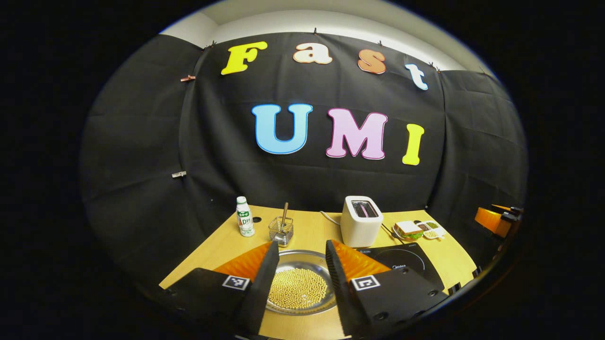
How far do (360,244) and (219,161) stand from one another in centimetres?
89.1

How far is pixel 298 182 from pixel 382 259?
64.1 cm

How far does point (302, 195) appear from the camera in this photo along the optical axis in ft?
2.968

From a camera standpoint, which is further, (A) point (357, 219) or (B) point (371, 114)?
(B) point (371, 114)

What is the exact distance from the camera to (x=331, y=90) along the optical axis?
2.381 ft

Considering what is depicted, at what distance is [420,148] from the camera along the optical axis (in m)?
0.796

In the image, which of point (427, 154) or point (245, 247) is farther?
point (427, 154)

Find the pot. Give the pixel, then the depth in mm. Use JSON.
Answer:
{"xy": [298, 287], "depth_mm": 330}

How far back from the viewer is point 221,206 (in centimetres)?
87.3

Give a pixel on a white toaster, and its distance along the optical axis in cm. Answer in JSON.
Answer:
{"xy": [360, 219], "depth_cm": 47.1}

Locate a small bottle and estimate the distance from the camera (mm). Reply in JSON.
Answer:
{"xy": [244, 216], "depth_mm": 532}

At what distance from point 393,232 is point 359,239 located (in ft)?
0.707

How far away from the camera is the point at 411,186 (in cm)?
87.1

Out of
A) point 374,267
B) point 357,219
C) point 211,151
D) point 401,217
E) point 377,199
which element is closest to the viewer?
point 374,267

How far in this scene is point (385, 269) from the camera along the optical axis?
74 millimetres

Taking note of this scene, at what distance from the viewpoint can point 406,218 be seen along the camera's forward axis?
0.679 metres

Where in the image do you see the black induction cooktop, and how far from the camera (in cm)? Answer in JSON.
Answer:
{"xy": [405, 262], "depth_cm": 33.6}

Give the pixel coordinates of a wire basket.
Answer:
(286, 228)

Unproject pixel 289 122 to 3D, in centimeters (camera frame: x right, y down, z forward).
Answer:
(-8.8, -31.1, 77.9)

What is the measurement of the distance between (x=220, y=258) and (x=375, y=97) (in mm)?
1158

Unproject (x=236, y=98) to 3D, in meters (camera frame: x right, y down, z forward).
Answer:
(-0.406, -0.499, 0.728)

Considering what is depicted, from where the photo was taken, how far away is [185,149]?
727mm
